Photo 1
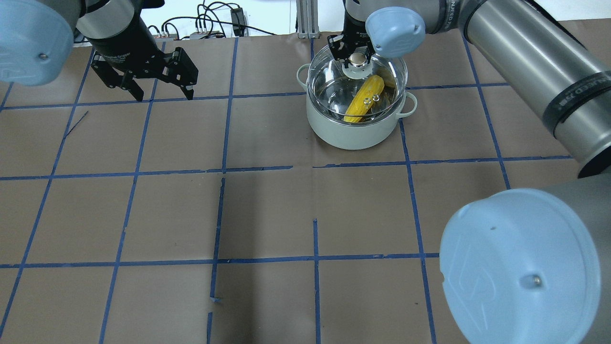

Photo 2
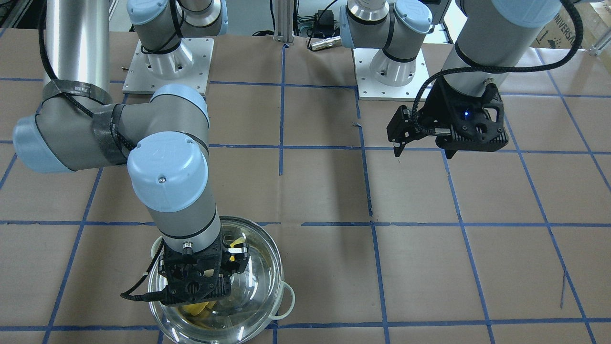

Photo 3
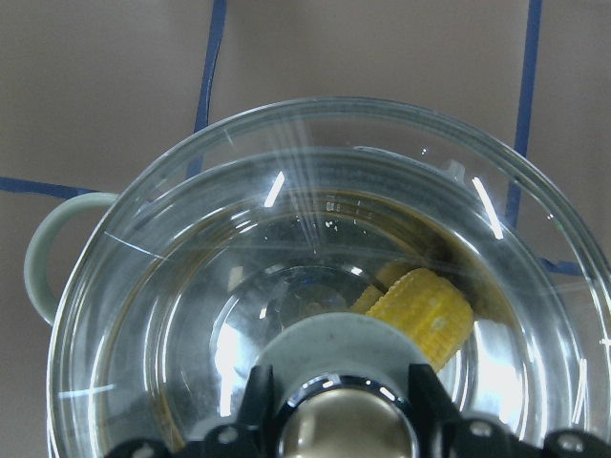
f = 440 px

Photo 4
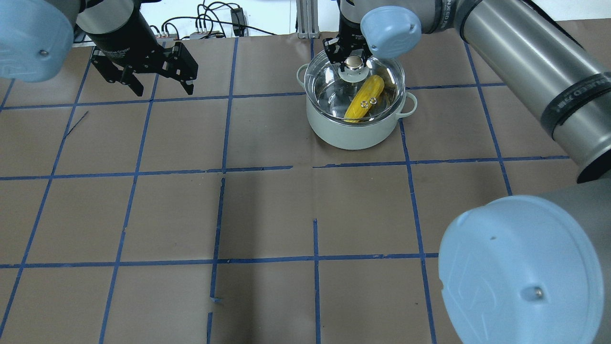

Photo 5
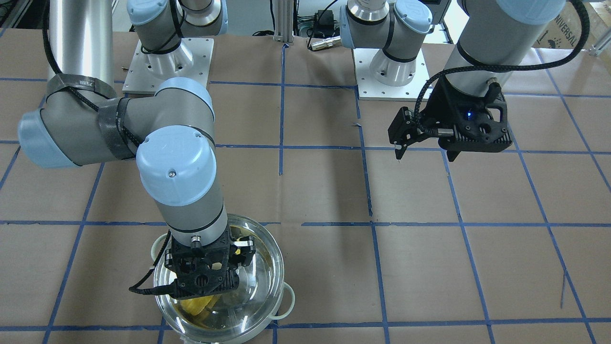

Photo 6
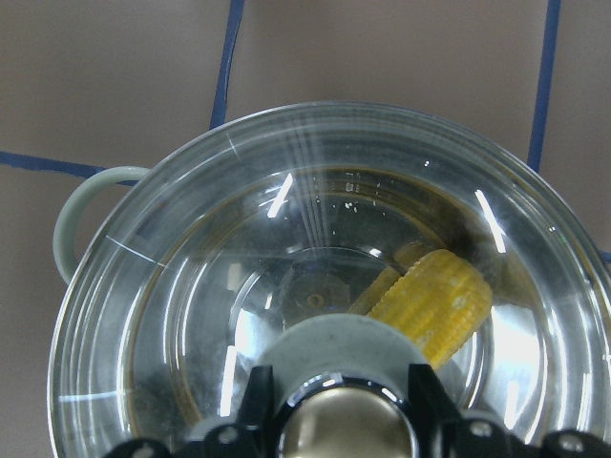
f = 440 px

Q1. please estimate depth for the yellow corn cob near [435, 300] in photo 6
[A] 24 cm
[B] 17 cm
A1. [A]

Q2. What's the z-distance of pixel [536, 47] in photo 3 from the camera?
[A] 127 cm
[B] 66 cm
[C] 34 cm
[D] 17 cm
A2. [C]

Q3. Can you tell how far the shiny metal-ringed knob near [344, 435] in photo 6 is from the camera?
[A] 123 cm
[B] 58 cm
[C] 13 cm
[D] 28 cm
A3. [C]

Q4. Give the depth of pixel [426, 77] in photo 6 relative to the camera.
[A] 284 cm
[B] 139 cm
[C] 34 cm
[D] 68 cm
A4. [C]

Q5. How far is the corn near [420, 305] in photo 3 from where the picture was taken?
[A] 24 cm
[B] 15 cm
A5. [A]

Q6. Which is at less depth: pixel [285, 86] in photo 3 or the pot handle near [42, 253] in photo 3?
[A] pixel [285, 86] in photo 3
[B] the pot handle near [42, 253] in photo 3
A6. [B]

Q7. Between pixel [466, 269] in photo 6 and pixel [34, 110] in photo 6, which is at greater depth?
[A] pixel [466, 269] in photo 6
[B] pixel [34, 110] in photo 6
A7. [B]

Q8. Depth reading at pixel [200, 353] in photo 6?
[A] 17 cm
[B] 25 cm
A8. [B]

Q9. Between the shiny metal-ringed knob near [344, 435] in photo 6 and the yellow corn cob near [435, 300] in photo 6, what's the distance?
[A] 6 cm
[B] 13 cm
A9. [B]

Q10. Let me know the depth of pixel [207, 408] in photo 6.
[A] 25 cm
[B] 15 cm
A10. [A]

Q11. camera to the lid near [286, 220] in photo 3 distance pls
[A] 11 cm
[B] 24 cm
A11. [B]

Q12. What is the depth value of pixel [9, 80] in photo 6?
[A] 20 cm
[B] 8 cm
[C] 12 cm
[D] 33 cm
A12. [D]

